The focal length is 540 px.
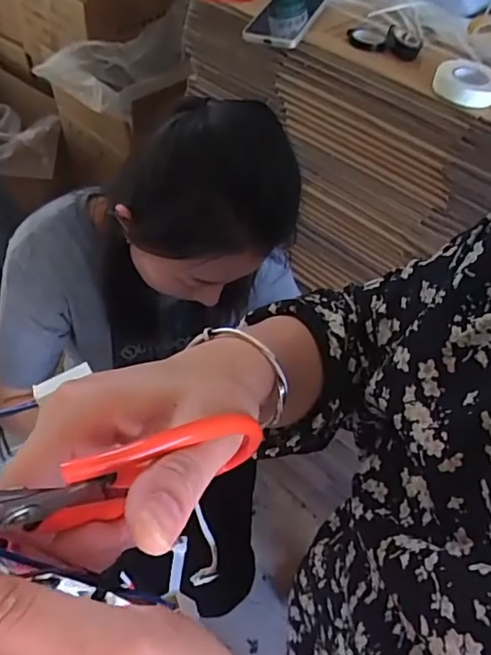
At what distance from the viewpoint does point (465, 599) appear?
248 millimetres

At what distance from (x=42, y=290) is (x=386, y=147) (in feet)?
1.598

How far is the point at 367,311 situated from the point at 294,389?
0.084 metres

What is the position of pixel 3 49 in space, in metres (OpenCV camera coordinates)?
(-0.877, -1.011, 1.968)

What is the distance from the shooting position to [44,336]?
733mm

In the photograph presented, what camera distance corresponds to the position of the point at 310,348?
36.4 centimetres

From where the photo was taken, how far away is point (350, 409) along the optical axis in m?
0.403

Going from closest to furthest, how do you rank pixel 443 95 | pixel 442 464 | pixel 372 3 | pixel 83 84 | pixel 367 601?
pixel 442 464, pixel 367 601, pixel 443 95, pixel 372 3, pixel 83 84

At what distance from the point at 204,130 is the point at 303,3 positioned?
1.423 ft

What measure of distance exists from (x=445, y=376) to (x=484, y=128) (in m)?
0.436

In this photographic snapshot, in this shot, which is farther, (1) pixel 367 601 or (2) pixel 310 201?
(2) pixel 310 201

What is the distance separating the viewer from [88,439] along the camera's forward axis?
0.654ft

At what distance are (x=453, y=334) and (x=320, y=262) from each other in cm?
62.3

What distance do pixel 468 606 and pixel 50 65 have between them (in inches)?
59.82

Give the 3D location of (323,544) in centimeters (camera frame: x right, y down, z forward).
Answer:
(7.6, 21.3, 53.0)

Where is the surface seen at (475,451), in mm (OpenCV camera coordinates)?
(124, 67, 292)

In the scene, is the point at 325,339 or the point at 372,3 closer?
the point at 325,339

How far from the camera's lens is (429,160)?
679 mm

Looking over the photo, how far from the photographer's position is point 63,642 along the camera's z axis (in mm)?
131

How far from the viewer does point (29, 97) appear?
6.311 feet

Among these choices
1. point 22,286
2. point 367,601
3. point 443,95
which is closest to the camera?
point 367,601

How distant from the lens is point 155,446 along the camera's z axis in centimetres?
17.9

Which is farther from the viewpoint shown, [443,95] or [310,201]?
[310,201]
